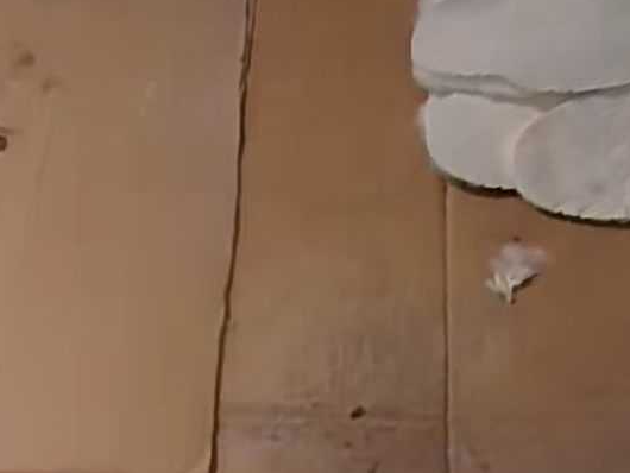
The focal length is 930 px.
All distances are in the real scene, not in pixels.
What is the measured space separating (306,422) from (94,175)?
0.646 ft

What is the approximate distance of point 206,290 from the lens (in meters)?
0.616

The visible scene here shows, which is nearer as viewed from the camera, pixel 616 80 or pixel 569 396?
pixel 569 396

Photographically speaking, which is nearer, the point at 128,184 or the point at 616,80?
the point at 128,184

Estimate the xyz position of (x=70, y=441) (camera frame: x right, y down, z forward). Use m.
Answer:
(-0.184, 0.156, 0.722)

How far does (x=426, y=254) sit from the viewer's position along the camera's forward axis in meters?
0.630

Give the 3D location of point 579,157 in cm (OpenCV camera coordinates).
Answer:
(18.2, -5.5, 63.3)

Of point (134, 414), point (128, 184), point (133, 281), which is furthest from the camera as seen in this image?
point (134, 414)

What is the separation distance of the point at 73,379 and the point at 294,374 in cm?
19.7

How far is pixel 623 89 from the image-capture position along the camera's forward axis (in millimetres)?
632

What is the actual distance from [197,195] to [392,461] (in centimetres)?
19.3

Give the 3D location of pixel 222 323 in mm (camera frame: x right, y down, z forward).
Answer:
(-60, 57, 617)

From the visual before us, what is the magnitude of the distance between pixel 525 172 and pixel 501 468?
0.207 m

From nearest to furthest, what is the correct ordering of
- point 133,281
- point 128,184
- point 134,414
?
1. point 128,184
2. point 133,281
3. point 134,414

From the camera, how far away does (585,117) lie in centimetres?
63.6

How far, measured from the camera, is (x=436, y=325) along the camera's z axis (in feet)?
1.965

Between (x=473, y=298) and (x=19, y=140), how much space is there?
34.8 centimetres

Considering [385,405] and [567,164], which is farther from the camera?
[567,164]

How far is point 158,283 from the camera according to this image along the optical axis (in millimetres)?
619

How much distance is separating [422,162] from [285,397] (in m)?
0.202

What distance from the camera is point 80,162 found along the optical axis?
0.616 meters

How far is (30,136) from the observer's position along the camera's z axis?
70.5cm

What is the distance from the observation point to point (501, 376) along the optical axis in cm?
57.8
